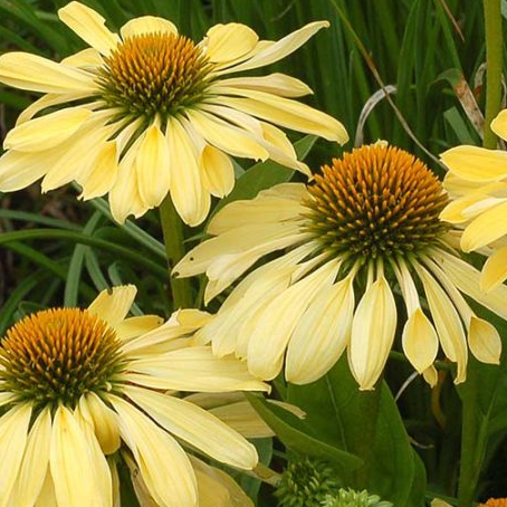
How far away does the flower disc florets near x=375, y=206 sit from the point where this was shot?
The flower disc florets near x=375, y=206 sits about 62.7 cm away.
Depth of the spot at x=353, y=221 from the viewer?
It's about 62.9 cm away.
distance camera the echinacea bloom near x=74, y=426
I'd say 61.5 cm.
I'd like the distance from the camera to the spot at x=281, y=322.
I'd estimate 61.5 cm.
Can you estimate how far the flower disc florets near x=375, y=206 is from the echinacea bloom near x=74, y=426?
Straight line: 9.4 cm.
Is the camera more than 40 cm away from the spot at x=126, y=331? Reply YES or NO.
YES
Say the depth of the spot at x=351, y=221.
It's about 62.9 cm away.
